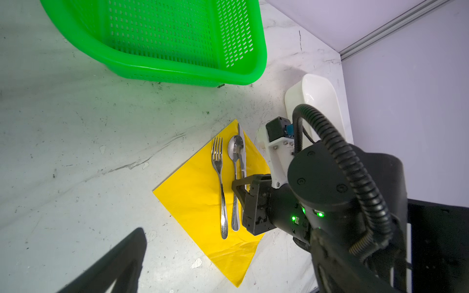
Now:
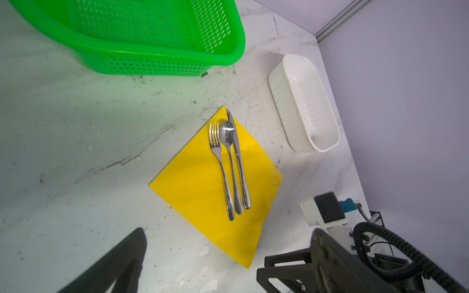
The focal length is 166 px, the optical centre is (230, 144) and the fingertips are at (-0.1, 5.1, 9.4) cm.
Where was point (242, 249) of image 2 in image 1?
[233, 267]
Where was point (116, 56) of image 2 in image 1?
[139, 71]
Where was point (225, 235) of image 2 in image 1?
[219, 250]
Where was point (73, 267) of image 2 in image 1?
[72, 263]
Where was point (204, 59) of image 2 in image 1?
[222, 77]
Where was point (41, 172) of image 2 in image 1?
[55, 168]
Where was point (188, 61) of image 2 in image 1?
[206, 79]
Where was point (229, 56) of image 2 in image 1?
[248, 76]
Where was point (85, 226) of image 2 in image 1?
[88, 225]
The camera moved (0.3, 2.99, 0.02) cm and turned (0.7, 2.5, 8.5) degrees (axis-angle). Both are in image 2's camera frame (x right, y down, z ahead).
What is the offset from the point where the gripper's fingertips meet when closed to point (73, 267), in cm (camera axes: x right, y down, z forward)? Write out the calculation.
In image 1: (72, 263)
Lens distortion: small
Corrected for the turn = (72, 263) rotated by (-0.7, -2.5, -8.5) degrees = (77, 295)
Disparity in y = 295 − 267 = 28 px
Pixels from centre = 295 − 144 = 151 px
Depth = (focal length × move down − pixels from centre × move ahead) ÷ disparity = (166 × 2.99 − 151 × 0.02) ÷ 28 = (496.34 − 3.02) ÷ 28 = 493.32 ÷ 28 = 17.6 cm
Right of the camera ≈ -16.7 cm
Down from the camera ≈ 12.4 cm
From the fingertips = (right, down, depth) − fingertips = (-16.7, 12.4, 17.6) − (-0.1, 5.1, 9.4) = (-16.6, 7.3, 8.2) cm
If I closed now, would that point be between the fingertips? no
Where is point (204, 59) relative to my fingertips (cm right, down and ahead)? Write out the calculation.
In image 1: (222, 77)
Lens distortion: small
Corrected for the turn = (222, 77) rotated by (-0.7, -2.5, -8.5) degrees = (205, 82)
Disparity in y = 82 − 59 = 23 px
Pixels from centre = 82 − 144 = -62 px
Depth = (focal length × move down − pixels from centre × move ahead) ÷ disparity = (166 × 2.99 − (-62) × 0.02) ÷ 23 = (496.34 − (-1.24)) ÷ 23 = 497.58 ÷ 23 = 21.6 cm
Right of the camera ≈ -3.4 cm
Down from the camera ≈ -10.4 cm
From the fingertips = (right, down, depth) − fingertips = (-3.4, -10.4, 21.6) − (-0.1, 5.1, 9.4) = (-3.3, -15.5, 12.2) cm
If I closed now, would that point be between the fingertips? no
